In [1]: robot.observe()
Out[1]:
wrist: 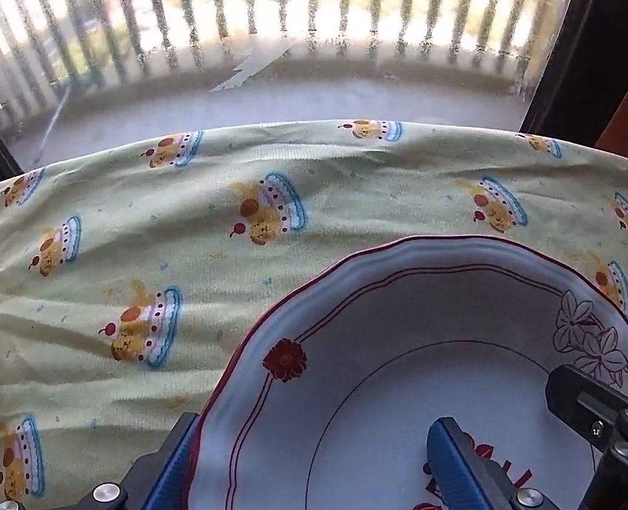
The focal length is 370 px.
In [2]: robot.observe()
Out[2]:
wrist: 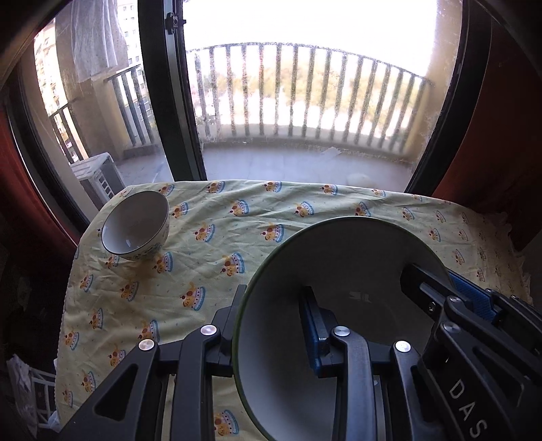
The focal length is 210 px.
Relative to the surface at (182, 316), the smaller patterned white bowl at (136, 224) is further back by 0.05 m.
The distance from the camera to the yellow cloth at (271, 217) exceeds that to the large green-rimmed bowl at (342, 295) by 0.25 m.
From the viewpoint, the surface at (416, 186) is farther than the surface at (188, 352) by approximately 0.52 m.
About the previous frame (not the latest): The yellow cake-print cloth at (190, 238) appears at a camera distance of 0.17 m.
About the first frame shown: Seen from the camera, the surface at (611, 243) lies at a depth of 0.18 m.
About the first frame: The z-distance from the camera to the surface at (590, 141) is 0.35 m.
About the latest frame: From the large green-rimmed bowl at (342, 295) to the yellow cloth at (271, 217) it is 0.26 m.
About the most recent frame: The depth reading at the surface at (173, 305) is 0.26 m.
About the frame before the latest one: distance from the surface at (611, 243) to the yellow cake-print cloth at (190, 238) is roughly 0.24 m
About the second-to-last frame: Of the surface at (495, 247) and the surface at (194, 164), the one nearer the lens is the surface at (495, 247).
